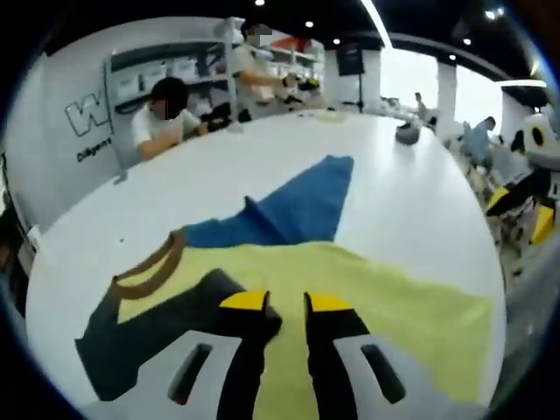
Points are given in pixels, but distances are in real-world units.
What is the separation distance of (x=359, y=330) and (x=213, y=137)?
3.133 feet

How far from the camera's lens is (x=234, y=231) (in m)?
0.248

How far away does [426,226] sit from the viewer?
23.8 centimetres

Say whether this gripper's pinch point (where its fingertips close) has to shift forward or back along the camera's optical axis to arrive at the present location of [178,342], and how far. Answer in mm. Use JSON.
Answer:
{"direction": "back", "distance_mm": 73}

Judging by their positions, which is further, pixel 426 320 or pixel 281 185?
pixel 281 185

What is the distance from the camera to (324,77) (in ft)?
12.197

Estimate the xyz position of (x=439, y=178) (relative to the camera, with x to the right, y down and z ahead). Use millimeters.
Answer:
(431, -88, 377)

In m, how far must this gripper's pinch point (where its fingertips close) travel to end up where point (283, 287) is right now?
0.062

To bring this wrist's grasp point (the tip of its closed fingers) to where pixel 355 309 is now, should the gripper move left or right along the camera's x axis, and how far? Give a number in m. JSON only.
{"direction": "right", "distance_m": 0.071}

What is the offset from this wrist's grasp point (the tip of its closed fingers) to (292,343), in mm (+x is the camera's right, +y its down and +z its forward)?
(10, 63, 6)

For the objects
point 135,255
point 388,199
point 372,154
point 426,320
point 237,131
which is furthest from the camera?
point 237,131

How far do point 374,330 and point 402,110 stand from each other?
4284 mm

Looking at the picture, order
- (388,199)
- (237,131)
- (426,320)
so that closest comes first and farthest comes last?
1. (426,320)
2. (388,199)
3. (237,131)

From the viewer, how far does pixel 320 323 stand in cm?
7.2

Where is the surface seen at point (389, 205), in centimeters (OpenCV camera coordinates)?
(18.6, -0.9, 29.1)

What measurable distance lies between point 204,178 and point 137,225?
0.644 feet

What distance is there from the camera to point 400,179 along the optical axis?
371 millimetres

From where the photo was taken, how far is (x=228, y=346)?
0.181 feet

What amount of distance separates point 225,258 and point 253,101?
4.357 ft

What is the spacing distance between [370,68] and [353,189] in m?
4.648

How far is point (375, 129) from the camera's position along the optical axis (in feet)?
2.918

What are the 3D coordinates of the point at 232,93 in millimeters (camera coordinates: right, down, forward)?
(-682, -1539, 2028)

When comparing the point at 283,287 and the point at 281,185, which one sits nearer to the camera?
the point at 283,287

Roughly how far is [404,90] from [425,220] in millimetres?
4340

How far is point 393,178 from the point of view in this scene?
37.3 centimetres

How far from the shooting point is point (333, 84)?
3692 mm

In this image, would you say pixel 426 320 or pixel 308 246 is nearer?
pixel 426 320
